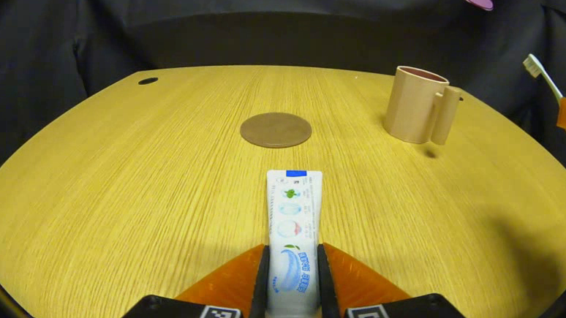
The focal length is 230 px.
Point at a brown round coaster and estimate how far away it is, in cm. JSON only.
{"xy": [276, 129], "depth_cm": 29.3}
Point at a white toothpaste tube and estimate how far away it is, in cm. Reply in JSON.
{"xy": [292, 230], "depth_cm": 14.1}
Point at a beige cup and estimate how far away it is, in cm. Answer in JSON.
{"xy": [413, 105], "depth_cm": 26.1}
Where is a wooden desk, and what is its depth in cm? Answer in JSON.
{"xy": [123, 179], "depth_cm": 19.7}
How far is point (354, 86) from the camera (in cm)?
47.3
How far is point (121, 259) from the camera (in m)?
0.127
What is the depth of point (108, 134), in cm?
26.3
